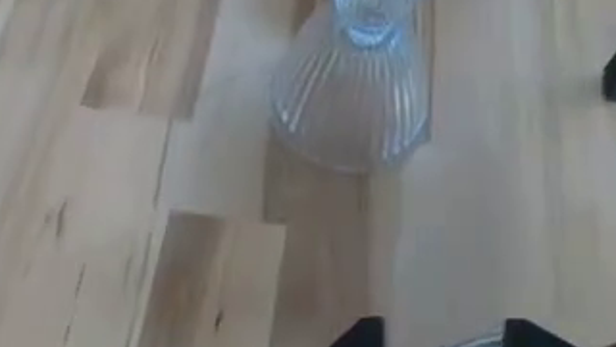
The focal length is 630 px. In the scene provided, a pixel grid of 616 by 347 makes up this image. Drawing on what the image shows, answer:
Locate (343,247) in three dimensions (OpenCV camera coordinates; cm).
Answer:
(1.5, 2.9, 24.4)

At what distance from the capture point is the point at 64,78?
27.1cm

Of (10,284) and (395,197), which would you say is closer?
(10,284)

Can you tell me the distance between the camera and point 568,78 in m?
0.30

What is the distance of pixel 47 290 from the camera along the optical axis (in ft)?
0.75

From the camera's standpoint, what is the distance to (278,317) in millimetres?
229

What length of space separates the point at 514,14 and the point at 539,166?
0.09 meters

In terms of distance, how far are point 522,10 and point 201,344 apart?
225mm

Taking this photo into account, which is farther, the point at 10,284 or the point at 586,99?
the point at 586,99

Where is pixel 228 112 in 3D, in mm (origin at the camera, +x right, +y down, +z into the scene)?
(-32, -24, 270)

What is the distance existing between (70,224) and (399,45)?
5.43 inches

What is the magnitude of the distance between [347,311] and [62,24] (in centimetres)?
17.1

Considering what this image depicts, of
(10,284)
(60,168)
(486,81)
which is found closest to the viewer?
(10,284)

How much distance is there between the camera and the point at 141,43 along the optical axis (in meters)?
0.28

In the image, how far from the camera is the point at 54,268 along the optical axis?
0.23 m

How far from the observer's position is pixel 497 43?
0.992 ft

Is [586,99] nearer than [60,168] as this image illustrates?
No

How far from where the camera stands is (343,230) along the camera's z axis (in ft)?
0.81

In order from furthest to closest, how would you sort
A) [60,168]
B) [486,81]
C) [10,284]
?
1. [486,81]
2. [60,168]
3. [10,284]

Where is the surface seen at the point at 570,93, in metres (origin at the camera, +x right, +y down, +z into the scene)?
(0.127, -0.039, 0.291)

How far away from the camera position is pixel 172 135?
262 millimetres

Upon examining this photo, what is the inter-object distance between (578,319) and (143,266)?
170 millimetres

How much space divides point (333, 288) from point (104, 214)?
8.9cm
